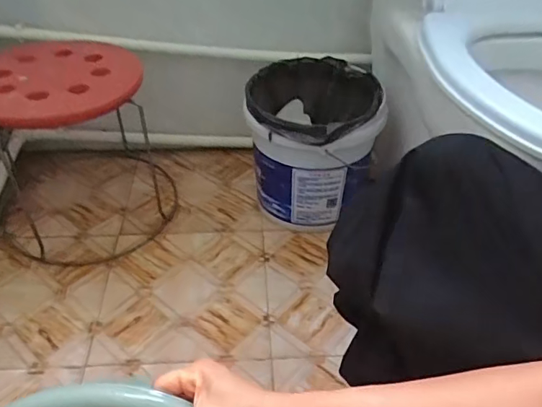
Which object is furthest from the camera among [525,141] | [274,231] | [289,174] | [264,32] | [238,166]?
[264,32]

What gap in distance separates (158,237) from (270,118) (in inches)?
13.60

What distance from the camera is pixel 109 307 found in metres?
0.797

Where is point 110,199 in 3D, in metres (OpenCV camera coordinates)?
(-0.350, -0.008, 1.002)

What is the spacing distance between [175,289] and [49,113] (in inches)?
14.08

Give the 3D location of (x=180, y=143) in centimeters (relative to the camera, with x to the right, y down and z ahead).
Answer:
(-21.8, -14.4, 111.5)

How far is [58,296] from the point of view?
81.0cm

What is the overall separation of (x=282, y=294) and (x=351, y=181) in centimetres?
24.6

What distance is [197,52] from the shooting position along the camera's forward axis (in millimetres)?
963

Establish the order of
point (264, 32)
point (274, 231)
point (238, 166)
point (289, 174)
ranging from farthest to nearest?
point (264, 32) > point (238, 166) > point (274, 231) > point (289, 174)

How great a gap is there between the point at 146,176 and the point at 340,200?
0.458 metres

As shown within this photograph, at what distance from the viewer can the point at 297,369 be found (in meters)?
0.723

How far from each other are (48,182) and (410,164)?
84.2cm

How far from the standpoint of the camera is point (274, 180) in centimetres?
88.8

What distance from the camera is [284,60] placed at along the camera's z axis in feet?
3.132

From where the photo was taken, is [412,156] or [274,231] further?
[274,231]

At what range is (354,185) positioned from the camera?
87.5cm

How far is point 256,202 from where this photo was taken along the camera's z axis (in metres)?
1.003

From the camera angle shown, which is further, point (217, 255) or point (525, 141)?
point (217, 255)

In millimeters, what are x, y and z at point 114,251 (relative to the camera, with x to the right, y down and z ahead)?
(-308, 95, 899)

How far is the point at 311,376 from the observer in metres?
0.716

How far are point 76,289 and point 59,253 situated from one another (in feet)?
0.329

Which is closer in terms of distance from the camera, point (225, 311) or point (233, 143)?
point (225, 311)
